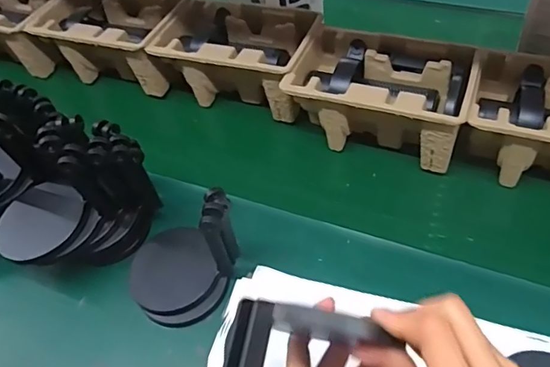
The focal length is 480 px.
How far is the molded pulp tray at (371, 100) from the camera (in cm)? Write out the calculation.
Endpoints: (282, 77), (466, 118)
Physical span ≈ 25.3 cm
Span in the image = √((466 − 282)² + (118 − 77)²) = 189 px
Distance from the camera = focal length × physical span / span in the image = 480 × 25.3 / 189 = 64.3 cm
